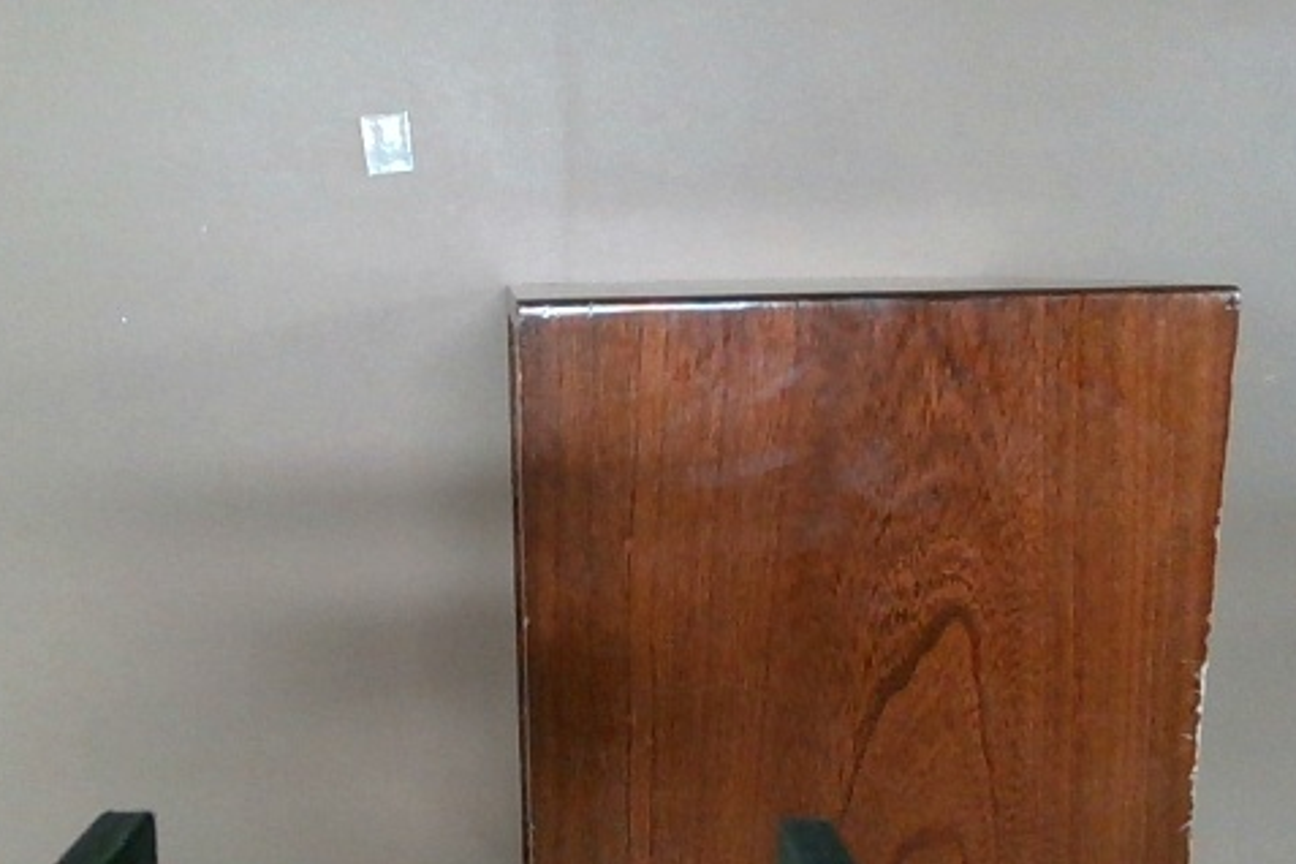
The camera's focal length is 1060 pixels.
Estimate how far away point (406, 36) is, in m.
0.535
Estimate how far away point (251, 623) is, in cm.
58.2
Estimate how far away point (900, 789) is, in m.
0.392
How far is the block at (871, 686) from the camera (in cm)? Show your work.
Real span ≈ 25.4 cm
Opposite edges: (523, 686), (1199, 686)
Span in pixels = 1199 - 523 = 676 px
Depth = focal length × real span / span in pixels = 1060 × 25.4 / 676 = 39.8 cm
